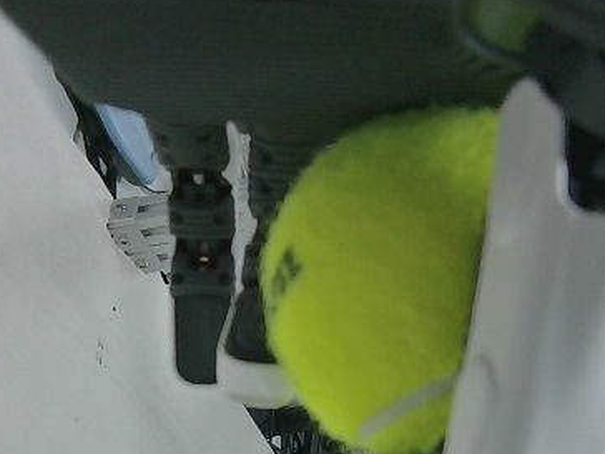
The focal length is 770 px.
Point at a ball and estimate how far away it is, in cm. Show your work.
Pixel: (388, 278)
Opposite edges: (343, 443), (391, 119)
Size in the image = √((391 − 343)² + (443 − 119)²) = 328 px
Real size ≈ 4.9 cm
Distance = focal length × real size ÷ size in the image = 770 × 4.9 ÷ 328 = 11.5 cm
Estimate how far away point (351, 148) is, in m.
0.11
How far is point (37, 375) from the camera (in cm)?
50.3
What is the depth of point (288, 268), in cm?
11.6
